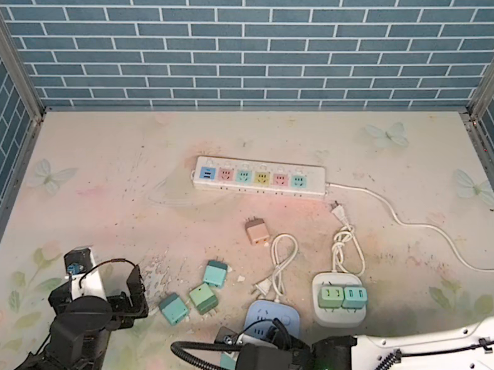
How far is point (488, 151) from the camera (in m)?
1.213
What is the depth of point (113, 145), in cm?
116.4
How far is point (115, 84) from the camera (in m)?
1.209
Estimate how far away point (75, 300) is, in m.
0.593
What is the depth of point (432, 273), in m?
0.950
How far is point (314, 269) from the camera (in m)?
0.946
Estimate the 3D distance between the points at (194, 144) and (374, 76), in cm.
49.8
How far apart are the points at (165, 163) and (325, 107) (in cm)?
46.8
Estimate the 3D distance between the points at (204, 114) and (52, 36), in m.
0.416
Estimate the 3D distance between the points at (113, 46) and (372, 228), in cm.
74.1
